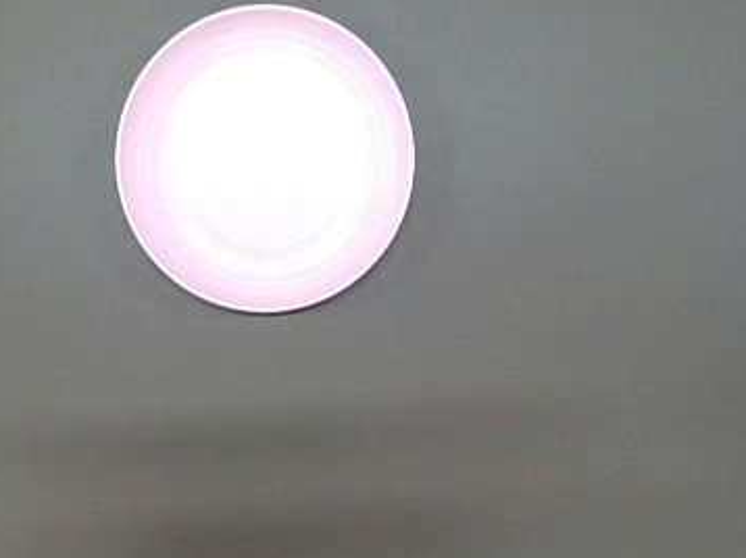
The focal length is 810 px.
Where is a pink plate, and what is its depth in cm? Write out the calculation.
Pixel: (265, 161)
Endpoints: (265, 5), (265, 311)
Apparent size = 311 - 5 = 306 px
Physical size ≈ 20.1 cm
Depth = focal length · physical size / apparent size = 810 · 20.1 / 306 = 53.2 cm
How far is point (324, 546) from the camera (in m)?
0.602
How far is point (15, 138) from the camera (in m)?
0.560
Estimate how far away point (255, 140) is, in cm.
54.8
